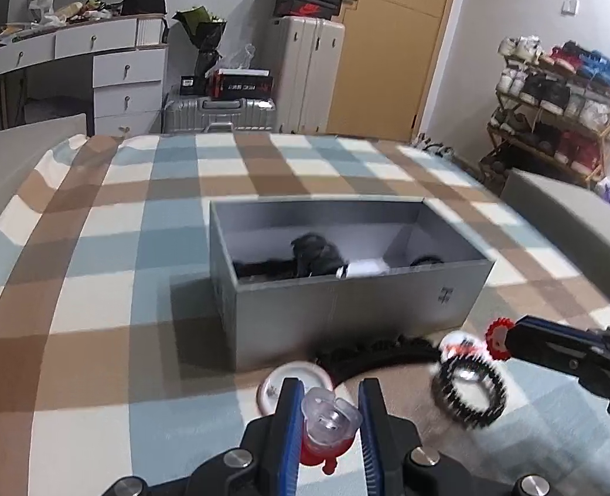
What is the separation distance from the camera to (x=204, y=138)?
1.889ft

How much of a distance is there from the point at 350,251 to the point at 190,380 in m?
0.172

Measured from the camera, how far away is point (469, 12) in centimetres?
194.2

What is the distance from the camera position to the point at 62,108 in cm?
148.2

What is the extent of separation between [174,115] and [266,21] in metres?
0.969

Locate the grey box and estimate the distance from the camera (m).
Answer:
(346, 304), 0.200 m

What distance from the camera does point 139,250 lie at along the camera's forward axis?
0.291m

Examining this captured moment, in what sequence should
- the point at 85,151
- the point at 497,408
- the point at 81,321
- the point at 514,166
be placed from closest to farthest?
the point at 497,408 < the point at 81,321 < the point at 85,151 < the point at 514,166

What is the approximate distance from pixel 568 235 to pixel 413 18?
7.301 feet

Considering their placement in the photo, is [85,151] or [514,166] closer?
[85,151]

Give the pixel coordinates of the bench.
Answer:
(95, 370)

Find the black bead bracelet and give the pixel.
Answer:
[469,389]

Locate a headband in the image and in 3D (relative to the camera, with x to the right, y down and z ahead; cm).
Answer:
[375, 350], at (4.5, 6.5, 21.9)

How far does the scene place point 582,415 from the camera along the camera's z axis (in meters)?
0.192

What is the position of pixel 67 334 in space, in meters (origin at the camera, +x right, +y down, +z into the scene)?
(-0.163, 0.052, 0.202)

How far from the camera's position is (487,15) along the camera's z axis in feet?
5.885

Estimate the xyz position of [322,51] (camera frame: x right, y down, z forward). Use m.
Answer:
(0.067, -0.952, 1.554)

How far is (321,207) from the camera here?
0.901 ft

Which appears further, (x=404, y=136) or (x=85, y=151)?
(x=404, y=136)

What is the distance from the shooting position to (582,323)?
29.3cm

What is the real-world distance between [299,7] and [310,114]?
0.577 meters
